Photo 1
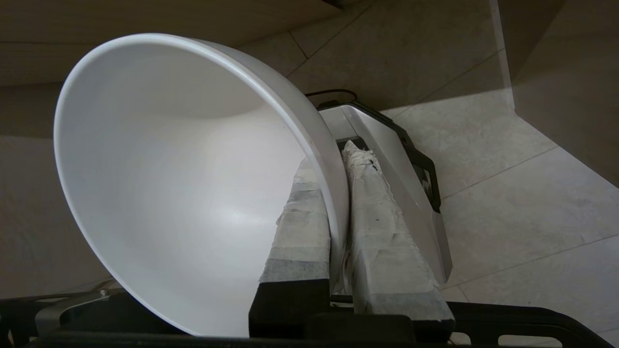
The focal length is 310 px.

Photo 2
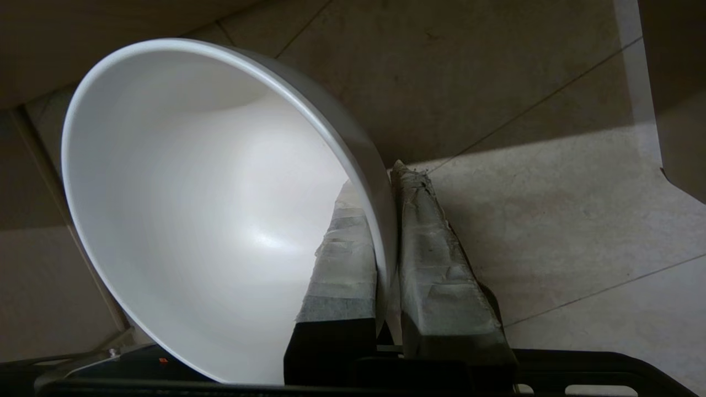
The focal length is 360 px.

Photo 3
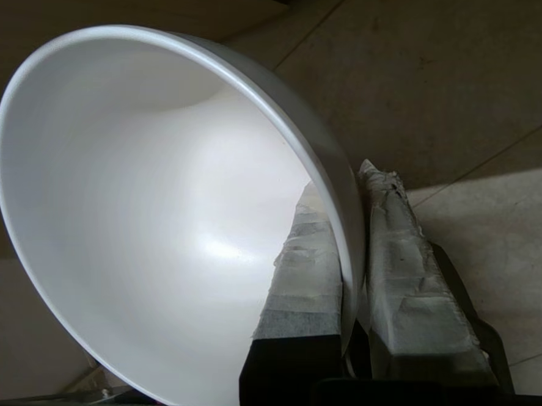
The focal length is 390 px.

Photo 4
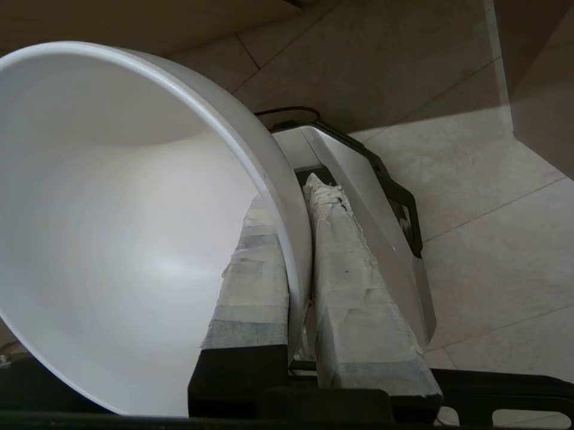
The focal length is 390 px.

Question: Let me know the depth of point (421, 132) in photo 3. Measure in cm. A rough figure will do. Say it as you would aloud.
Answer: Sixty centimetres

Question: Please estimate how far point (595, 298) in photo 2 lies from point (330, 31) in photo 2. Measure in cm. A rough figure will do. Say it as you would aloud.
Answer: Sixty-five centimetres

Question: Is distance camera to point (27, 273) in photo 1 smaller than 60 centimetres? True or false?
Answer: False

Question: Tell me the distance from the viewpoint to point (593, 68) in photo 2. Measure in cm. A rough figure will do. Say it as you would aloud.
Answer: Fifty centimetres

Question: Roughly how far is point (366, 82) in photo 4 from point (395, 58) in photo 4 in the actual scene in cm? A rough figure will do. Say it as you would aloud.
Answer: Nine centimetres

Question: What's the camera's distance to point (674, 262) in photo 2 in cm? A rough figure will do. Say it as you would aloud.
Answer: Fifty-six centimetres

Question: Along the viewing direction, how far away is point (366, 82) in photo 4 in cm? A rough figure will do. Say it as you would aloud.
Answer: One hundred two centimetres

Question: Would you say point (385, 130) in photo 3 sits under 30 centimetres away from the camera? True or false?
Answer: False

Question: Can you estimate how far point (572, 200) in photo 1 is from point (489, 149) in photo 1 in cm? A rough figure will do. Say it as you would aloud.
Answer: Thirty centimetres

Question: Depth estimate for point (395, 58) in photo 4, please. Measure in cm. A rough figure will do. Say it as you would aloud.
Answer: Ninety-nine centimetres

